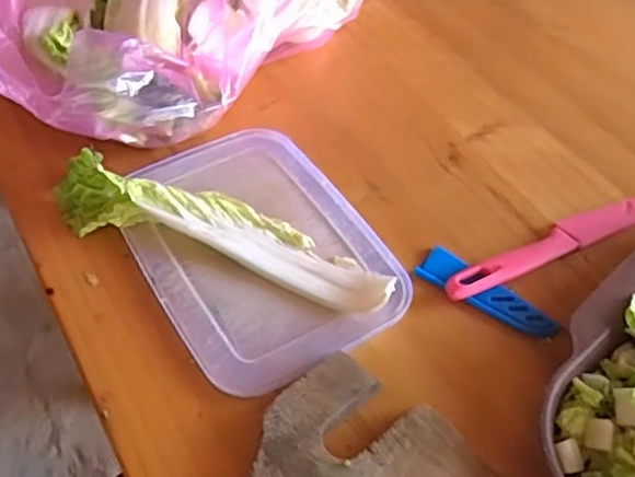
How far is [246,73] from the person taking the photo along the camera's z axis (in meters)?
0.498

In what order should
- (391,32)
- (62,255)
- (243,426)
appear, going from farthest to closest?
(391,32), (62,255), (243,426)

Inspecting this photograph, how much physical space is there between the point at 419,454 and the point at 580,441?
0.079 m

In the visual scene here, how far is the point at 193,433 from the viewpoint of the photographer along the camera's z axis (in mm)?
356

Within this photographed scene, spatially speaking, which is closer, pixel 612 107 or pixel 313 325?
pixel 313 325

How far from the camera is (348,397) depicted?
0.351m

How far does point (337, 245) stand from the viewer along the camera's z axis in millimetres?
429

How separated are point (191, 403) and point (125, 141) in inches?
7.76

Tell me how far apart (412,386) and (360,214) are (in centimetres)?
13.3

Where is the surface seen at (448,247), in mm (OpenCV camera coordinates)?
(84, 6, 435)

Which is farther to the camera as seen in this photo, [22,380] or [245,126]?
[22,380]

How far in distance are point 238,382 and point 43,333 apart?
1009mm

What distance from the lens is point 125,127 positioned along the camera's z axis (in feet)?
1.480

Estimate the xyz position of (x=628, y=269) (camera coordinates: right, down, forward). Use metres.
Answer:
(0.177, 0.018, 0.385)

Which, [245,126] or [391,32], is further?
[391,32]

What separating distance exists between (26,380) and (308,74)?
0.899 metres

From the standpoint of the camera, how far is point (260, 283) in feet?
1.344

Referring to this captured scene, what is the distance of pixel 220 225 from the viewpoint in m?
0.426

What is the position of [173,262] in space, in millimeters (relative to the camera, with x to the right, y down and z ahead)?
(-89, 15, 419)

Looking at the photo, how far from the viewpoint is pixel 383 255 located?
42.4cm

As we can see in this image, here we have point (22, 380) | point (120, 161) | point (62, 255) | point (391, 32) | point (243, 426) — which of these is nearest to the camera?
point (243, 426)

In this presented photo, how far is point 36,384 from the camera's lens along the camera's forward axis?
1.190 metres
